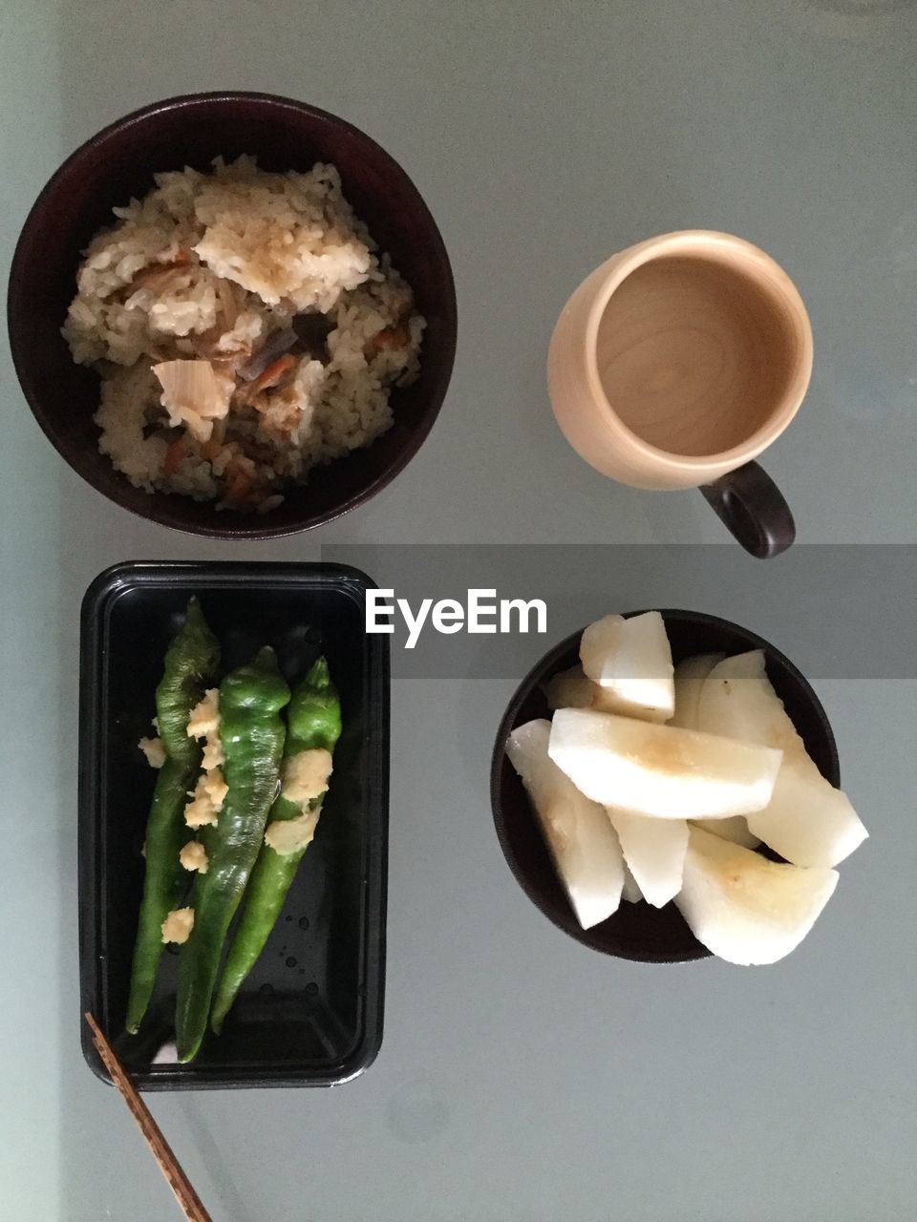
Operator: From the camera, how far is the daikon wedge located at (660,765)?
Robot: Approximately 0.408 metres.
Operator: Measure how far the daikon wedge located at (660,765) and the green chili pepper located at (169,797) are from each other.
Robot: Approximately 0.159 metres.
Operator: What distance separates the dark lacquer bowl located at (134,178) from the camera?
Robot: Approximately 0.415 metres.
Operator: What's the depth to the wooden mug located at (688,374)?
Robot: Approximately 0.431 metres.
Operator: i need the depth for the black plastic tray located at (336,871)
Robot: Approximately 0.469 metres.
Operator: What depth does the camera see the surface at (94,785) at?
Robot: Approximately 0.442 metres.
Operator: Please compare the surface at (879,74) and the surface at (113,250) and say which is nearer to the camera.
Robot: The surface at (113,250).
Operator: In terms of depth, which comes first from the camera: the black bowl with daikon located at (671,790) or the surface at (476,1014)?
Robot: The black bowl with daikon located at (671,790).
